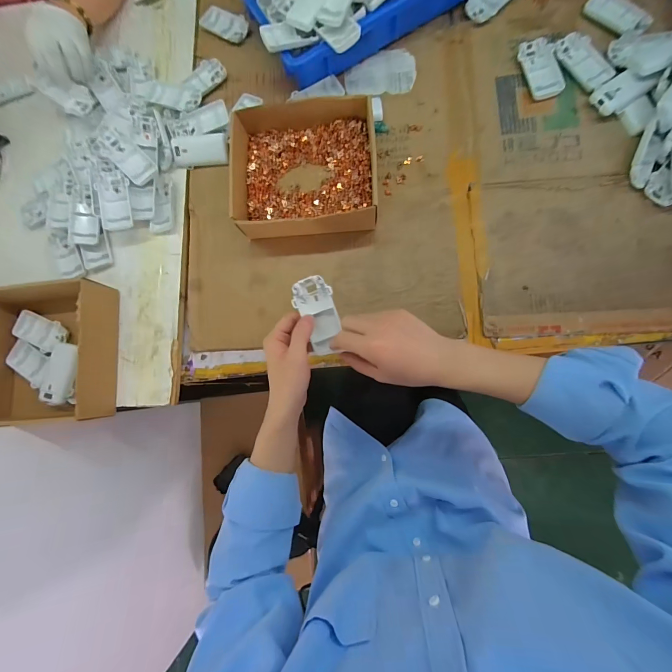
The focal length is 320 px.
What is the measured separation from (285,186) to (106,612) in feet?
2.73

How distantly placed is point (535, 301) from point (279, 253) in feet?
1.27

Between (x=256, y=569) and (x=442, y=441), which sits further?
(x=442, y=441)

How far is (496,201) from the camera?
47.4 centimetres

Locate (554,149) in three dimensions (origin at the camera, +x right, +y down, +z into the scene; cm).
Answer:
(32.1, -27.3, 47.0)

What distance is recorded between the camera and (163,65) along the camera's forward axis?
1.874 ft

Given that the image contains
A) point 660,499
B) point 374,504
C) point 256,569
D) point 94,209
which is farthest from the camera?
point 94,209

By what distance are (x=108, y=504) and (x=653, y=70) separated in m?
1.11

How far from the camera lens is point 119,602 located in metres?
0.62

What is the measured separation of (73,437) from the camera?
576 millimetres

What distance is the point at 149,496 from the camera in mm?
702

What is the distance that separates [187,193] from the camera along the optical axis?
537 millimetres

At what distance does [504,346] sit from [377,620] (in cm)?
35.9

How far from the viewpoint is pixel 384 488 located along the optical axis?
1.487 feet

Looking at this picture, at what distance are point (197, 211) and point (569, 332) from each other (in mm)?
599

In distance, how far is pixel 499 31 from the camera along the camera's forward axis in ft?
1.63

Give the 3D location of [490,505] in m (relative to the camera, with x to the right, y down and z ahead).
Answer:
(0.207, 0.227, 0.429)

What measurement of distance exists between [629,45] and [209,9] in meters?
0.68

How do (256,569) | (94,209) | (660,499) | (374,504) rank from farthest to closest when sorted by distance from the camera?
(94,209) > (374,504) > (256,569) > (660,499)

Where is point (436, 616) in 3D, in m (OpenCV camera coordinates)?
(0.085, 0.237, 0.271)

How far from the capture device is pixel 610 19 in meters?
0.47

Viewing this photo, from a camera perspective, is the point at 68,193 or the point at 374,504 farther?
the point at 68,193

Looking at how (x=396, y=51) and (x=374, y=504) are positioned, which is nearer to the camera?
(x=374, y=504)
